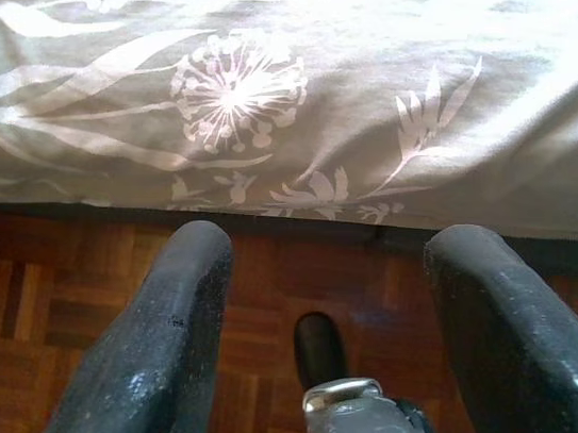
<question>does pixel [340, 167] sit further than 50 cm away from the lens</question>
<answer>nope</answer>
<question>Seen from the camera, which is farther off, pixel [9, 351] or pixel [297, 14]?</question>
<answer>pixel [9, 351]</answer>
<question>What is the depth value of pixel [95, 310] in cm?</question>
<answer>~71.4 cm</answer>
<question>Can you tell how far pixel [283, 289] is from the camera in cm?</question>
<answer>~69.0 cm</answer>
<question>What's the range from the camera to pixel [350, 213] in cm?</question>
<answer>~31.8 cm</answer>
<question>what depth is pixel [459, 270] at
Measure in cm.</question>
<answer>~8.6 cm</answer>
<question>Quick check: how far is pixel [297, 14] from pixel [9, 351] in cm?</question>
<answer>~75.7 cm</answer>
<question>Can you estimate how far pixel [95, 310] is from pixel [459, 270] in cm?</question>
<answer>~73.7 cm</answer>
